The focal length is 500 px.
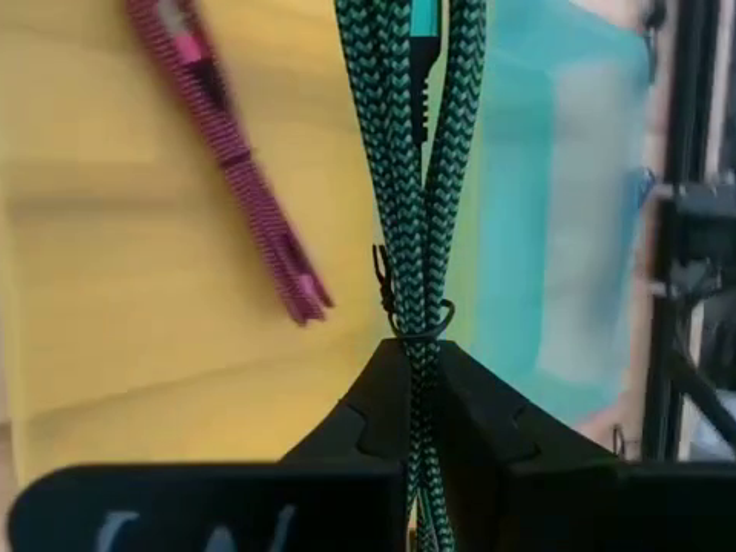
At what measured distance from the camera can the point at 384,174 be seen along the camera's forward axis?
0.09 m

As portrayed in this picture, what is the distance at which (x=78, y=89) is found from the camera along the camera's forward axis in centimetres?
18.6

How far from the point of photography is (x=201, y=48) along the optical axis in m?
0.20

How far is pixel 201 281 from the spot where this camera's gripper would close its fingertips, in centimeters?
14.6

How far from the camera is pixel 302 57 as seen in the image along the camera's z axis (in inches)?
9.61

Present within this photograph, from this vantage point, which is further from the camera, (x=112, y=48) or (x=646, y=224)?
(x=646, y=224)

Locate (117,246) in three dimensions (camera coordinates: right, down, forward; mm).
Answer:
(-101, -12, 201)

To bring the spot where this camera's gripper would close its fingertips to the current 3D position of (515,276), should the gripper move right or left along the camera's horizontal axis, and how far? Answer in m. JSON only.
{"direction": "right", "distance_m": 0.103}

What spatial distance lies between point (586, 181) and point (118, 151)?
32.5 cm

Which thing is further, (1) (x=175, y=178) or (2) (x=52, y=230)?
(1) (x=175, y=178)

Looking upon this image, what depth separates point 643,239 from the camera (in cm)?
52.7

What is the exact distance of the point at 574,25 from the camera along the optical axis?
0.966 ft

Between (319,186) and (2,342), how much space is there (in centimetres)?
15.1

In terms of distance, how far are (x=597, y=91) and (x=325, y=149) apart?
0.752ft

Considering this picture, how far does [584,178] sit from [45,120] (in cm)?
34.9

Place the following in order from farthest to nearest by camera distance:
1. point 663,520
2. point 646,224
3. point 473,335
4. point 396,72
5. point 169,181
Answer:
point 646,224, point 473,335, point 169,181, point 396,72, point 663,520

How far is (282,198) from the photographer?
0.25m

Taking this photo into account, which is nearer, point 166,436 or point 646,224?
point 166,436

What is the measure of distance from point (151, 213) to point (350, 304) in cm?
11.7

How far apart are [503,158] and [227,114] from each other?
215 mm

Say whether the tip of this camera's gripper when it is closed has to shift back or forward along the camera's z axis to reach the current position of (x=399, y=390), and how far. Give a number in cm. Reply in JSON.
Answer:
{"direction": "back", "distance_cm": 3.0}

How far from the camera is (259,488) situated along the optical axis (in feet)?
0.12

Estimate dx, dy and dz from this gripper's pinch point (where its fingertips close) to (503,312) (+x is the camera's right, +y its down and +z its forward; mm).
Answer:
(92, 7, 268)

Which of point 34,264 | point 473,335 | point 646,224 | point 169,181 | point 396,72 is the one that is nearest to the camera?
point 396,72

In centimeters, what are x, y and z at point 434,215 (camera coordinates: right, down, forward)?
(1.2, -1.1, 9.3)

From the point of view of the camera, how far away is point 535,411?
7.2 cm

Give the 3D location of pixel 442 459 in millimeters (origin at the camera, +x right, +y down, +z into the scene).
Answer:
(14, 34, 90)
